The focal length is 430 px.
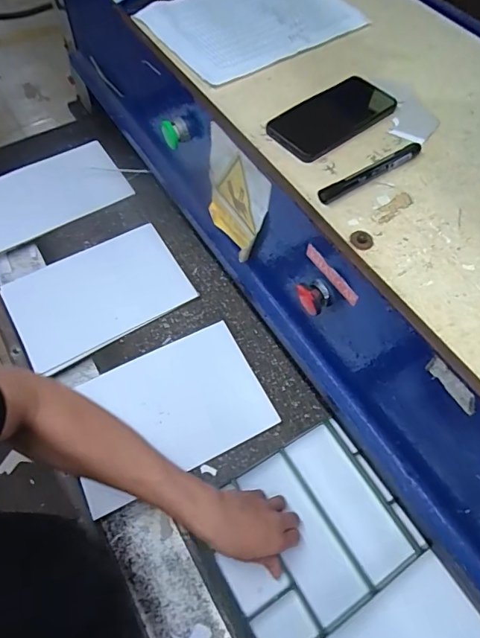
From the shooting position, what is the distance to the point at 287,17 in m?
0.637

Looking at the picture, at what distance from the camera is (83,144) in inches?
36.76

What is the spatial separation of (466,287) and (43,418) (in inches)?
16.64

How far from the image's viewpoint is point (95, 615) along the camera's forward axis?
36.3 centimetres

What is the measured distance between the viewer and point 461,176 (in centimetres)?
49.7

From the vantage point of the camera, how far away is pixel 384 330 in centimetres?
42.7

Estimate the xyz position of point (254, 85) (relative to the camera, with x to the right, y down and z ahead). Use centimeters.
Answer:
(1.9, -30.8, 56.9)

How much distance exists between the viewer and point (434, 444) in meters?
0.448

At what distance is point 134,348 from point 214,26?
0.503 m

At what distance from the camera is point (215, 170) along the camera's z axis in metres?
0.585

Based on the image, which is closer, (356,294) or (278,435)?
(356,294)

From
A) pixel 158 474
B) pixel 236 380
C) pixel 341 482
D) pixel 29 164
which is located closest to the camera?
pixel 158 474

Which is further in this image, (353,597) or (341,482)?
(341,482)

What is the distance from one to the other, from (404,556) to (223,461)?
26.2cm

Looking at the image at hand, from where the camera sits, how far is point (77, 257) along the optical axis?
31.37 inches

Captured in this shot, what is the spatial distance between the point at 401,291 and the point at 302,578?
0.391 meters

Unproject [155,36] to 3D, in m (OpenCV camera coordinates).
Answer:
(-0.116, -0.389, 0.587)

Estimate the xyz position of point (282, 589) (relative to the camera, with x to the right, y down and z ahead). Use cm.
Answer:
(5.1, 32.8, 53.1)

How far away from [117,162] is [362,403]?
0.717 meters

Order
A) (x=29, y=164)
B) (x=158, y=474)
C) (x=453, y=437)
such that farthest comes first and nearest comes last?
1. (x=29, y=164)
2. (x=158, y=474)
3. (x=453, y=437)

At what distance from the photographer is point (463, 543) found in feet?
1.569

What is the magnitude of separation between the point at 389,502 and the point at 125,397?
1.336 ft

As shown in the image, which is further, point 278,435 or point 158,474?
point 278,435
